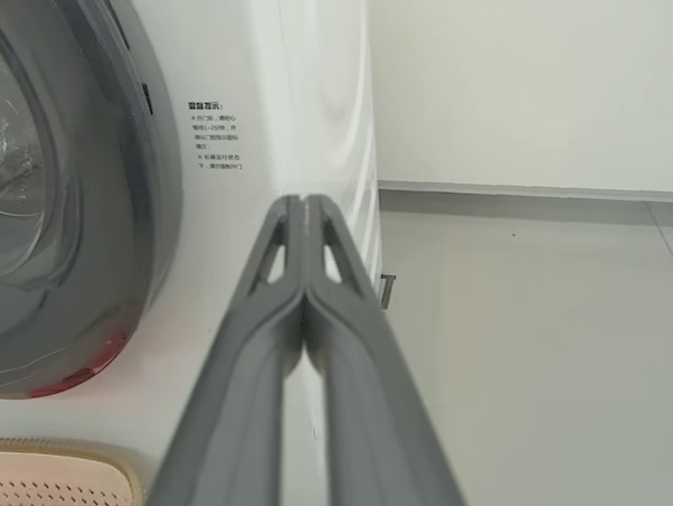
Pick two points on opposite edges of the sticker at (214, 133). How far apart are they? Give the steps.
True size ≈ 4.2 cm
Opposite edges: (210, 101), (219, 171)
Size in the image = √((219 − 210)² + (171 − 101)²) = 71 px
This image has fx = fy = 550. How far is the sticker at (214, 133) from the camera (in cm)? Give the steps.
Depth = focal length × true size / size in the image = 550 × 4.2 / 71 = 32.5 cm
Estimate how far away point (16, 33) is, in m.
0.291
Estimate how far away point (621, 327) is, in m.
0.704
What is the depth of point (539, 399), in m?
0.626
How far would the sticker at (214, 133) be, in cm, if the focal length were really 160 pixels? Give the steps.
Depth = focal length × true size / size in the image = 160 × 4.2 / 71 = 9.5 cm
